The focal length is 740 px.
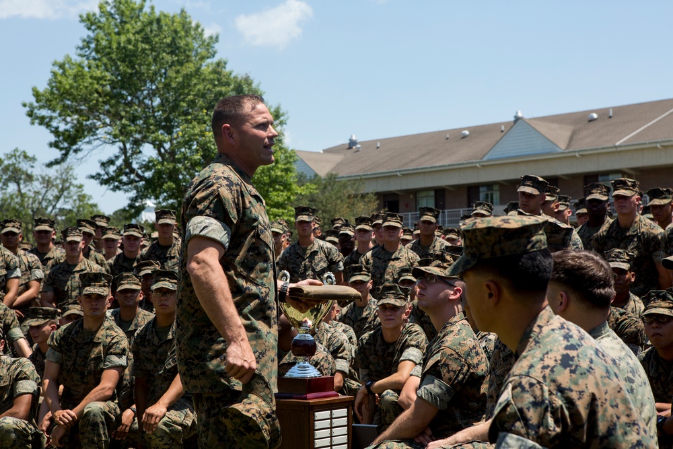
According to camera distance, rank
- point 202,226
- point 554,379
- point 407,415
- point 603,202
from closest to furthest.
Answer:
point 554,379, point 202,226, point 407,415, point 603,202

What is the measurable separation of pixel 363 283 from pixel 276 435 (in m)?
5.54

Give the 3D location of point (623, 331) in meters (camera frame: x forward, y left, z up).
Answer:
(6.40, -2.47, -0.92)

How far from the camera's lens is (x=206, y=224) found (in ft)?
10.3

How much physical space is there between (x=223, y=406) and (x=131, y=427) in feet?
13.0

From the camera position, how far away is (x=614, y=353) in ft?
8.63

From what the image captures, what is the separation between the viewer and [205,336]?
127 inches

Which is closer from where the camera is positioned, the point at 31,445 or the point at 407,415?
the point at 407,415

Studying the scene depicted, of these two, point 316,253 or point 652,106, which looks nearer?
point 316,253

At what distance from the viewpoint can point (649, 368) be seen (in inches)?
225

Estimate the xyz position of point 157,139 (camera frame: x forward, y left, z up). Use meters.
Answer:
(29.38, 7.06, 3.35)

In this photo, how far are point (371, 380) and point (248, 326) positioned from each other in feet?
13.3

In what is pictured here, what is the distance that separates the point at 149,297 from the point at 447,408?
5.87 m

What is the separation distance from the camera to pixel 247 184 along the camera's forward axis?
3451mm

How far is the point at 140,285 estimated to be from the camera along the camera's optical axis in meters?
8.01

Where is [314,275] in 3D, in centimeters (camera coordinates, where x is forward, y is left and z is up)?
(1019, 30, -70)

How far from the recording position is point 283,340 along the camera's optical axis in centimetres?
633

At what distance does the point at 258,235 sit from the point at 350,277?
5.54m

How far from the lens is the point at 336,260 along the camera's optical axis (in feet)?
34.3

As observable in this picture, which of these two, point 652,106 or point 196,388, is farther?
point 652,106

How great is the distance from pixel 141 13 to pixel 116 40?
231cm

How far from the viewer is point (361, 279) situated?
8703 millimetres

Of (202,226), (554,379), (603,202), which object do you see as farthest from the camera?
(603,202)
